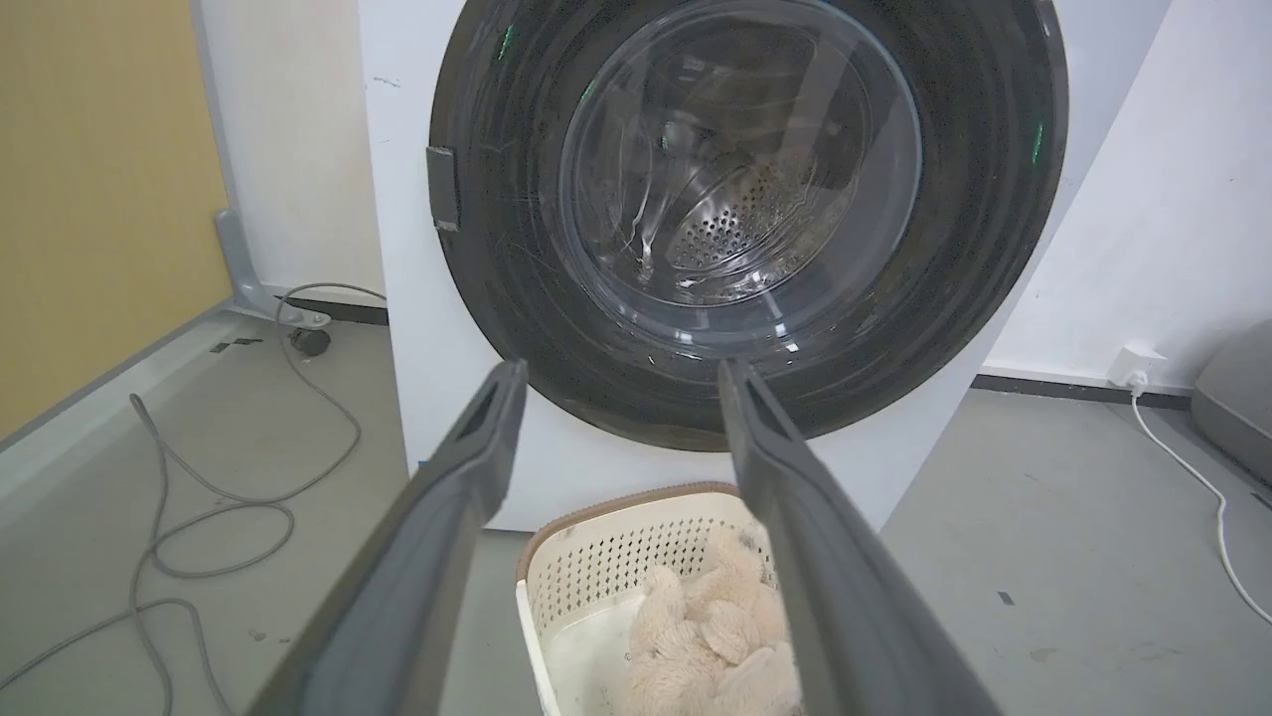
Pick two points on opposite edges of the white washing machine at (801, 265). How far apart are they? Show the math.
Actual size ≈ 57.1 cm
Edge pixels: (384, 265), (1034, 265)
Apparent size = 1034 - 384 = 650 px
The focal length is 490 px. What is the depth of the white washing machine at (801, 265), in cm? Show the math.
Depth = focal length × actual size / apparent size = 490 × 57.1 / 650 = 43.0 cm
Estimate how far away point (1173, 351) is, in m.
1.127
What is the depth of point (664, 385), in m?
0.490
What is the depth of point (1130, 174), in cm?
91.2
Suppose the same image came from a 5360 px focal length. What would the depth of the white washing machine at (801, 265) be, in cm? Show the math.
Depth = focal length × actual size / apparent size = 5360 × 57.1 / 650 = 470.9 cm
